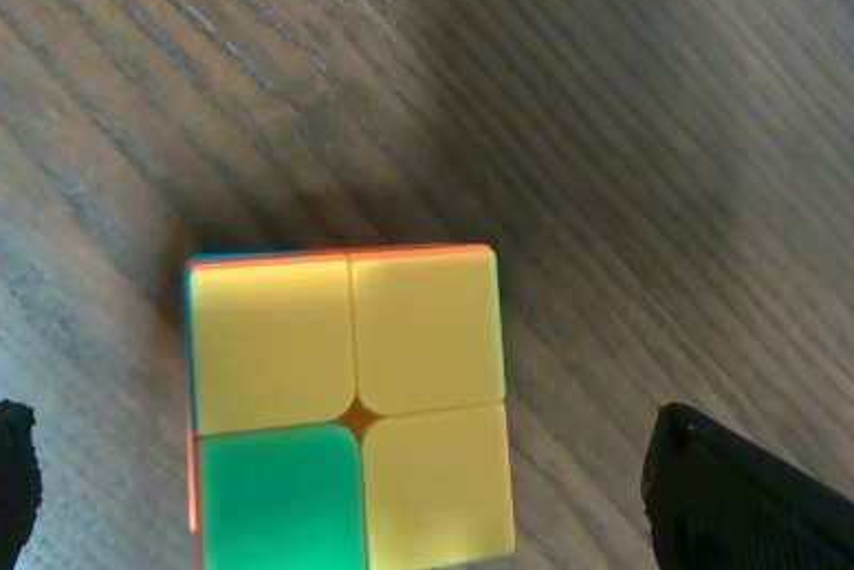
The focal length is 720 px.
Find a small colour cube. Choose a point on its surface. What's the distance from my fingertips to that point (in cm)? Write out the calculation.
Where the fingertips would meet: at (324, 445), depth ≈ 9.5 cm
Small colour cube: at (348, 388), depth ≈ 10.8 cm
Ahead = object depth - fingertip depth = 10.8 - 9.5 = 1.3 cm
Right of the fingertips ≈ 0.4 cm
Down from the fingertips ≈ -0.4 cm
Distance = √(ahead² + right² + down²) = √(1.3² + 0.4² + (-0.4)²) = 1.4 cm
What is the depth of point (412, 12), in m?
0.167
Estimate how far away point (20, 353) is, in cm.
14.5
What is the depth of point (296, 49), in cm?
16.1
